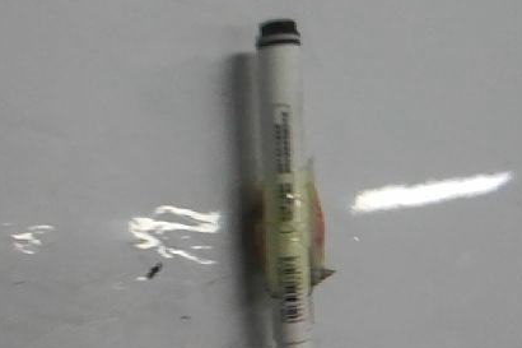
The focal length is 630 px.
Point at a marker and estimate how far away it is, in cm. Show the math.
Location: (288, 176)
Opposite edges: (264, 214), (312, 212)
Size in pixels = √((312 − 264)² + (214 − 212)²) = 48 px
Physical size ≈ 1.8 cm
Depth = focal length × physical size ÷ size in pixels = 630 × 1.8 ÷ 48 = 23.6 cm
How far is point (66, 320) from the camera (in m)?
0.219
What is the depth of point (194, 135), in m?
0.231
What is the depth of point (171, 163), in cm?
22.9
